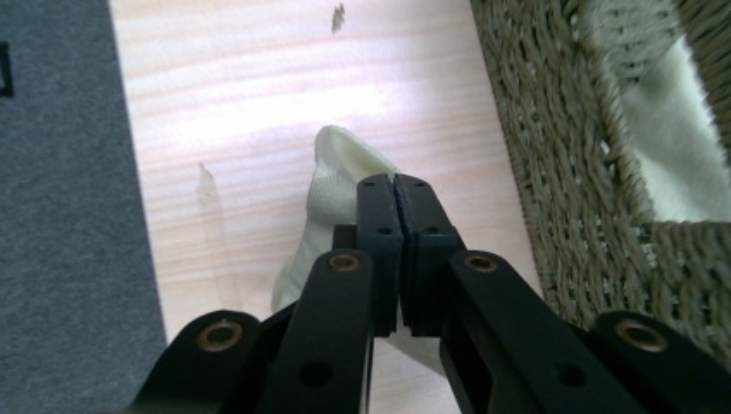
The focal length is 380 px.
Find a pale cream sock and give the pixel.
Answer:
(333, 185)

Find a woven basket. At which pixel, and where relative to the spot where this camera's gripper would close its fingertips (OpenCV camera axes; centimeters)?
(561, 156), offset (7.3, -2.4, 4.5)

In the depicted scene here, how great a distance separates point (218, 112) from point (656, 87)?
20.4cm

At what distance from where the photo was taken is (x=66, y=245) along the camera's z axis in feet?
2.550

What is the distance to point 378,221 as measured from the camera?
92 millimetres

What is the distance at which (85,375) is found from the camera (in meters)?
0.761

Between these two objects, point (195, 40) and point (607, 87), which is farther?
point (195, 40)

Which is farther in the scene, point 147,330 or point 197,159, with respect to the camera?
point 147,330

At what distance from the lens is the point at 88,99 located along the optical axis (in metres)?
0.806

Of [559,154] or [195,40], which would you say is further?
[195,40]

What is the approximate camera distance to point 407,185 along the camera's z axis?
0.395 feet

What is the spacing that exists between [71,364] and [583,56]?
999 mm

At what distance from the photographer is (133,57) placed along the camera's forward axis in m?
0.186

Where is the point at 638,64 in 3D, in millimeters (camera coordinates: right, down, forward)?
(150, -78, 203)

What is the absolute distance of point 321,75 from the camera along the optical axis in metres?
0.192

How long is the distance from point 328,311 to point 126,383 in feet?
3.033

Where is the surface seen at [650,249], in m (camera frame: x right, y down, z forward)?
(0.095, 0.014, 0.123)

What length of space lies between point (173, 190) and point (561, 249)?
185mm

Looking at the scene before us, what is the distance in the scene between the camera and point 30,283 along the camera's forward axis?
766 millimetres

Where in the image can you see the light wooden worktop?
(259, 95)
